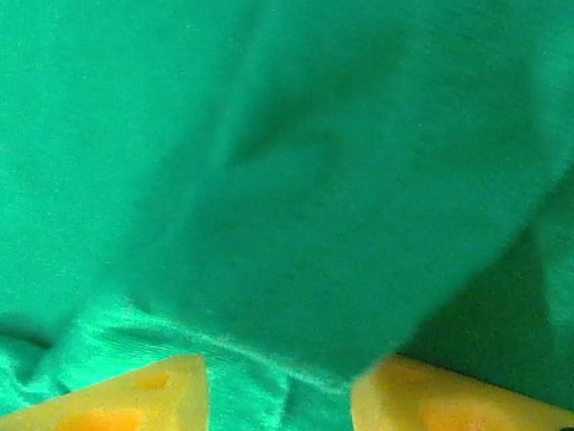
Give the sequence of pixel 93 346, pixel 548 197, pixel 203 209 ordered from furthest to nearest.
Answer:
pixel 93 346 > pixel 203 209 > pixel 548 197

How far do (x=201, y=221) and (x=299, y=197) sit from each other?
2.3cm

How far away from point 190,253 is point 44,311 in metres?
0.095

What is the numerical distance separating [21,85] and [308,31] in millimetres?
84

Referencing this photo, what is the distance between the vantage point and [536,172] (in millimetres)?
61

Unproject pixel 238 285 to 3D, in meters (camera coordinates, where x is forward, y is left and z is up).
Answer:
(0.092, 0.009, -0.012)

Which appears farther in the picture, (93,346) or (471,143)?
(93,346)

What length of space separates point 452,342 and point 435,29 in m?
0.046

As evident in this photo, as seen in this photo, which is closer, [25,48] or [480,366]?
[480,366]

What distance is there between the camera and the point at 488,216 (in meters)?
0.067

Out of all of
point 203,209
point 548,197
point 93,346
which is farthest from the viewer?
point 93,346

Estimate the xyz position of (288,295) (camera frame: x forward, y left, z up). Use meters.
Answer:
(0.088, 0.000, -0.013)

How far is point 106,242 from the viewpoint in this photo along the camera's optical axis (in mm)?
127

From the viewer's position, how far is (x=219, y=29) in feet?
0.262

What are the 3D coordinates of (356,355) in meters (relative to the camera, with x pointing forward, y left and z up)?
(0.086, -0.011, -0.022)

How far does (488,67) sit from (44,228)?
0.412 feet

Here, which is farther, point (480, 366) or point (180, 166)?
point (180, 166)

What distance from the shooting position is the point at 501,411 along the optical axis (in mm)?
71

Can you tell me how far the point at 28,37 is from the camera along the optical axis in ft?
0.363

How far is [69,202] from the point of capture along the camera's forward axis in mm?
130

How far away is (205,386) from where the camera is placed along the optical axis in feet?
0.311

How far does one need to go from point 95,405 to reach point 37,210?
85mm

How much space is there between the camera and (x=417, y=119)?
0.066 m
